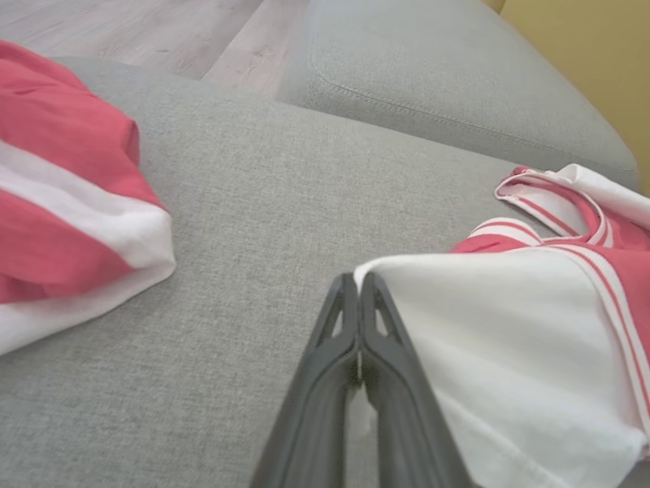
### Quick one: depth of point (146, 84), in centimetres? A rough figure will do.
32

### Looking at this photo, what's the depth of point (124, 298), in centimetres? A rough figure will do.
16

### Find the distance between point (105, 267) and point (146, 84). [centimetres] A rough figure will do.
22

